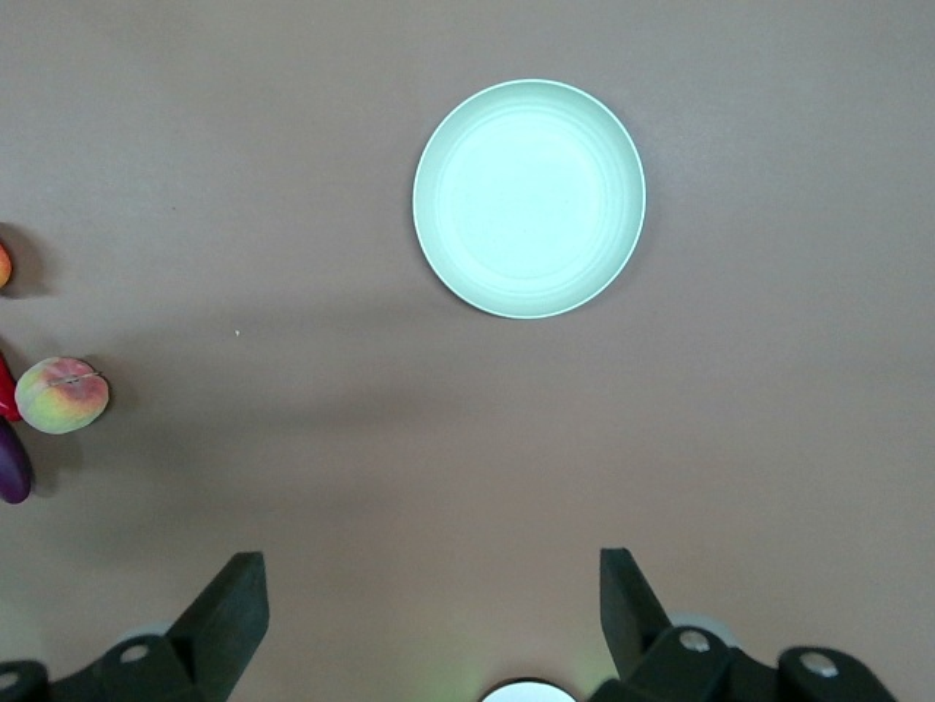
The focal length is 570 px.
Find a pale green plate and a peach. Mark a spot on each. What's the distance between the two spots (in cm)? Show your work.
Pale green plate: pixel (531, 189), depth ≈ 55.5 cm
Peach: pixel (63, 394), depth ≈ 56.6 cm
Difference across the image ≈ 51.2 cm
Depth difference = 56.6 - 55.5 = 1.1 cm
Straight-line distance = √(difference across the image² + depth difference²) = √(51.2² + 1.1²) = 51.2 cm
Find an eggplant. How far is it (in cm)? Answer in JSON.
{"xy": [15, 461], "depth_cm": 62.5}
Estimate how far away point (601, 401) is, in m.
0.60
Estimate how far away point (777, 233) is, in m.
0.56
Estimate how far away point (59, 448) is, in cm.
64.5
